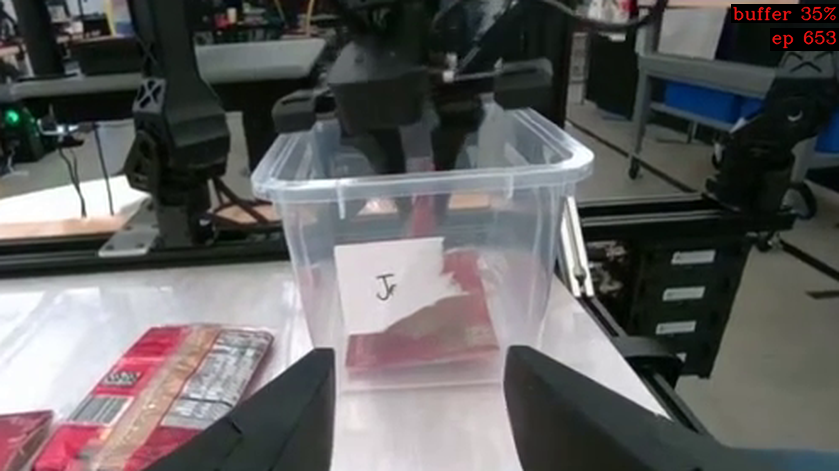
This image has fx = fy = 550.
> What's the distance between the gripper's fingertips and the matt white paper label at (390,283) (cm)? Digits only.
20.4
